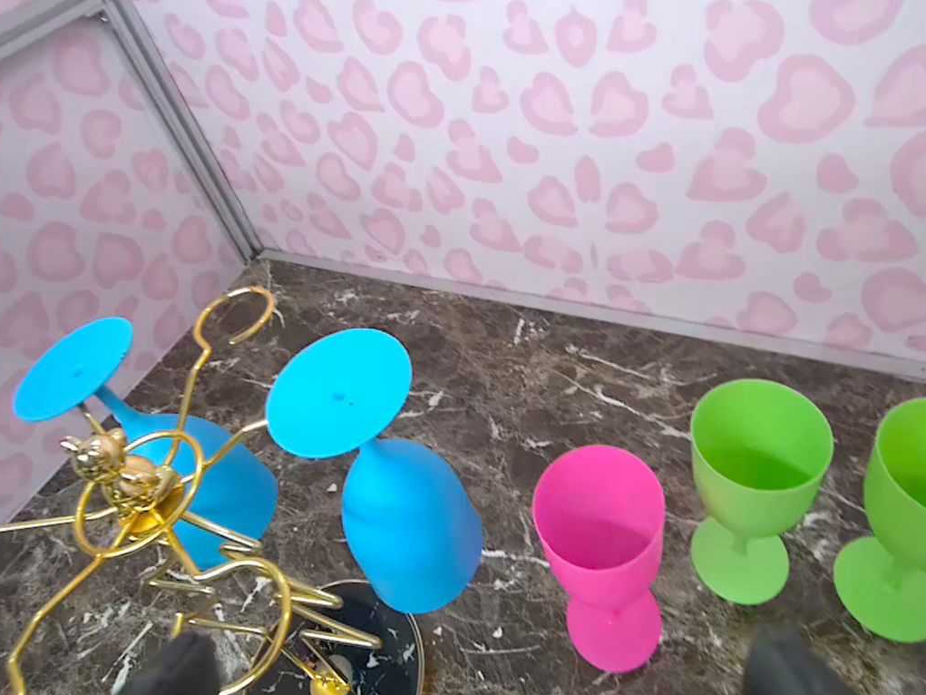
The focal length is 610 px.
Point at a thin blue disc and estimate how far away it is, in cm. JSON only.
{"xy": [339, 393], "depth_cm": 31.1}
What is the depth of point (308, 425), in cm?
29.7
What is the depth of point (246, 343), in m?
0.834
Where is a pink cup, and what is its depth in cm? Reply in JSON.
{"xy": [599, 510], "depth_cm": 43.0}
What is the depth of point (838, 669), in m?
0.441
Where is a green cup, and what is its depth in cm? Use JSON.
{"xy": [763, 435], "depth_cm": 43.6}
